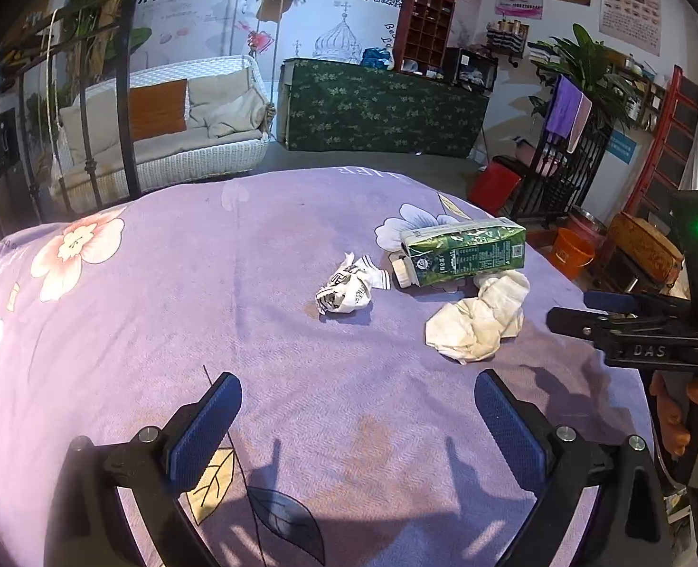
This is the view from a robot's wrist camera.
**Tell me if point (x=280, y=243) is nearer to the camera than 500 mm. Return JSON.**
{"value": true}

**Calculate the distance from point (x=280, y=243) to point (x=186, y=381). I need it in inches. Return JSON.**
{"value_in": 6}

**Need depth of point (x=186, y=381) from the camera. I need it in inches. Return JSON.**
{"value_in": 7}

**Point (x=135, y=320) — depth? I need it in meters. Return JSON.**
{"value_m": 0.19}

